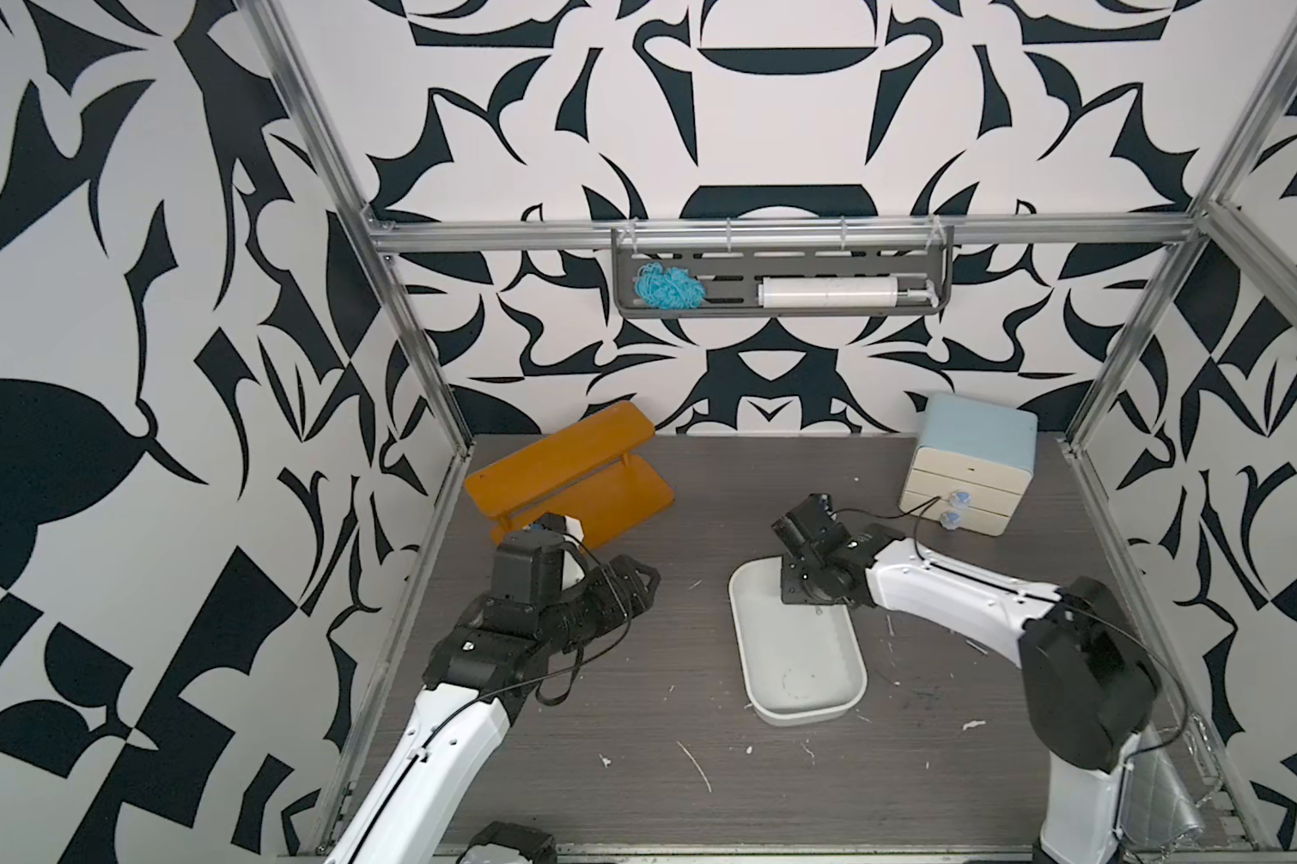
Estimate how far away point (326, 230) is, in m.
0.878
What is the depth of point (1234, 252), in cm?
84.3
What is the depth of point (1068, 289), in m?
1.034
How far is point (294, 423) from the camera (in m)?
0.817
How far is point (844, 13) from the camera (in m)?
0.754
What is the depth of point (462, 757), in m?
0.480
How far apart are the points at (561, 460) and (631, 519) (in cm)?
15.6
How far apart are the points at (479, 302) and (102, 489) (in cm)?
58.4
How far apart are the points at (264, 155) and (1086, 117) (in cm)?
102.0
